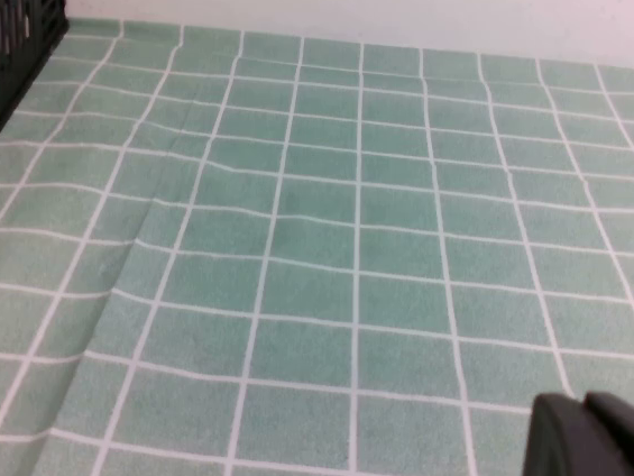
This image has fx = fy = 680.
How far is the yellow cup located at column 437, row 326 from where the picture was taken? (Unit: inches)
No yellow cup in this image
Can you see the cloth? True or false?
True
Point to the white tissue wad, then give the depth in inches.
White tissue wad not visible
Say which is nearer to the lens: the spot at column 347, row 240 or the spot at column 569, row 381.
The spot at column 569, row 381
